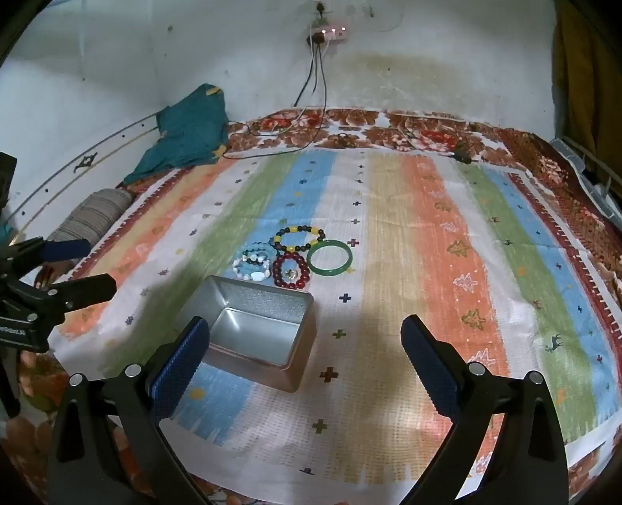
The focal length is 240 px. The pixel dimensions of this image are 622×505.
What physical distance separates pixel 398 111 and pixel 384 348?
977 millimetres

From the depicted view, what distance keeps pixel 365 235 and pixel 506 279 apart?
26.8 cm

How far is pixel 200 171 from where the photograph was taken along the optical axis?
0.75 meters

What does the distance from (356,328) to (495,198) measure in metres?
0.53

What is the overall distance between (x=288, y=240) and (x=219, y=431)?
1.062ft

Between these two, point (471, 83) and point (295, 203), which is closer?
point (295, 203)

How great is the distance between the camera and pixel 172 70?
2.897 feet

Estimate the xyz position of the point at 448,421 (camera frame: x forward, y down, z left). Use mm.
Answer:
(177, 178, -145)

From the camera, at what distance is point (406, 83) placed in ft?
2.55

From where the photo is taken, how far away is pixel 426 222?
16.77 inches

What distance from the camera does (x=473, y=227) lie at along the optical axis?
0.41 metres

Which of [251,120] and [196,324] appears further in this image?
[251,120]

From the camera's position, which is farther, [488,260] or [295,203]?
[295,203]

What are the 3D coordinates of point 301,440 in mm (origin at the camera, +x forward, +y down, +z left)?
(181, 181, 9)

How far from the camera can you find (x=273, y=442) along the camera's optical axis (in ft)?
0.59

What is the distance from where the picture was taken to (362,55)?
744 millimetres

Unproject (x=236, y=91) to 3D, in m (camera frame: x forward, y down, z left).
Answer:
(0.957, -0.792, 0.362)

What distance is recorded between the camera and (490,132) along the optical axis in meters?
0.72

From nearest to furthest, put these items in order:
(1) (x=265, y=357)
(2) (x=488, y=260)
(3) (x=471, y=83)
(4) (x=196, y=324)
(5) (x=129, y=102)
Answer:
(4) (x=196, y=324) → (1) (x=265, y=357) → (2) (x=488, y=260) → (3) (x=471, y=83) → (5) (x=129, y=102)

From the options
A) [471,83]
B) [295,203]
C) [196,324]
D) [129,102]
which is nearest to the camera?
[196,324]

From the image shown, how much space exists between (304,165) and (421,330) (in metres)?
0.65

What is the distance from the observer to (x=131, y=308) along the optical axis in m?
0.32

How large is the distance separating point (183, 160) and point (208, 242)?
23.63 inches
